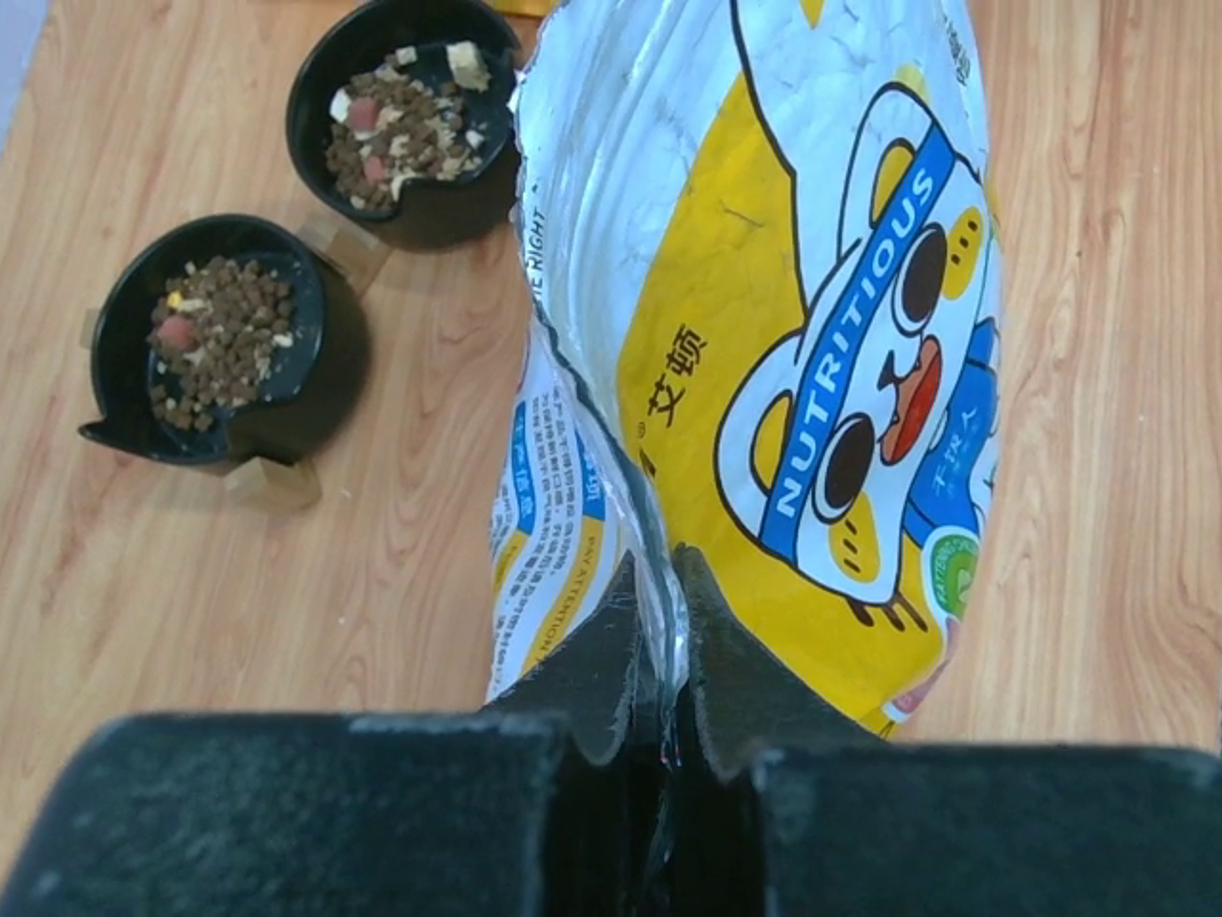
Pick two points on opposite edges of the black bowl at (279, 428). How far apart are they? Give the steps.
Physical size ≈ 13.4 cm
Opposite edges: (97, 326), (368, 359)
Size in pixels = √((368 − 97)² + (359 − 326)²) = 273 px
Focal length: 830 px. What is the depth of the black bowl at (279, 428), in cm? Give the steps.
Depth = focal length × physical size / size in pixels = 830 × 13.4 / 273 = 40.7 cm
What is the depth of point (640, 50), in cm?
12.3
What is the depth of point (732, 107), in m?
0.139
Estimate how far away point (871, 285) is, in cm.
18.0
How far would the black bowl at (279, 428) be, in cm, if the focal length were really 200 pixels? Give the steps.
Depth = focal length × physical size / size in pixels = 200 × 13.4 / 273 = 9.8 cm
